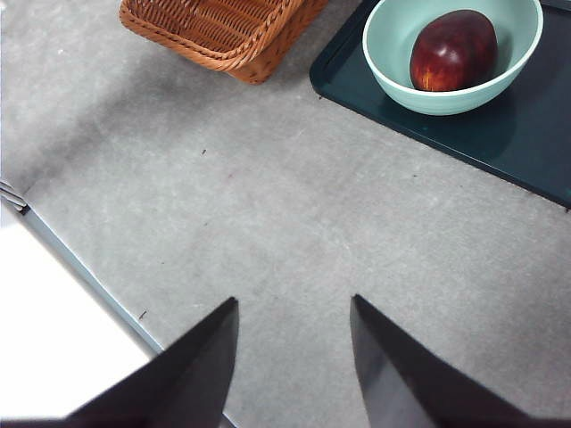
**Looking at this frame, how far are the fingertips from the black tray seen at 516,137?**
10.1 in

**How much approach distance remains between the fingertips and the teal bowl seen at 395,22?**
10.3 in

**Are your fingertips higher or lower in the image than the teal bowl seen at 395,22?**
lower

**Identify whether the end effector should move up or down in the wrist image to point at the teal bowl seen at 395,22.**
up

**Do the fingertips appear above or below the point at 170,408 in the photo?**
above

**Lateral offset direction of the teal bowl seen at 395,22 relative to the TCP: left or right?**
right

